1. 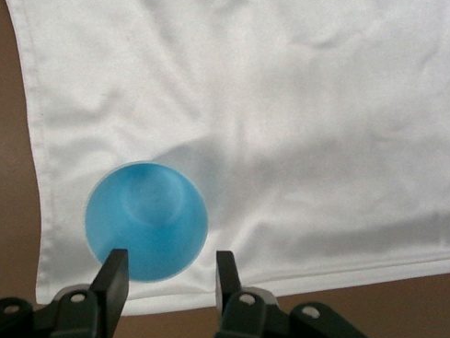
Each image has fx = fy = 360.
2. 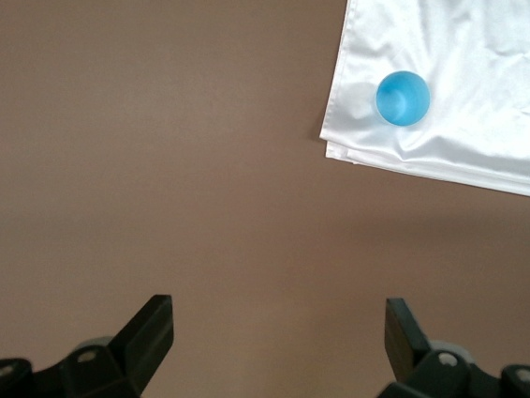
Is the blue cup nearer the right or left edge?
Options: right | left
right
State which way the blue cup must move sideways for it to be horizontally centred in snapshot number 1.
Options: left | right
right
